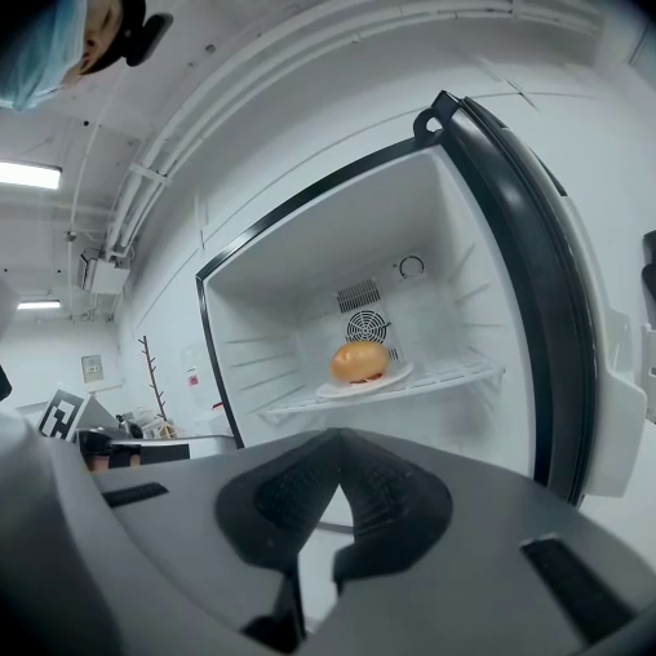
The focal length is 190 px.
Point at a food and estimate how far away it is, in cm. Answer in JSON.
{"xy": [363, 362], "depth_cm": 27.8}
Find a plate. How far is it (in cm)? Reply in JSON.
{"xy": [328, 391], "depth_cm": 27.5}
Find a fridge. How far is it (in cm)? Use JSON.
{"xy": [446, 248], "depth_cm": 25.1}
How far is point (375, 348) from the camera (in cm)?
28.5
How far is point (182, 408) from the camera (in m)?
1.378
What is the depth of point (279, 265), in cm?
31.0
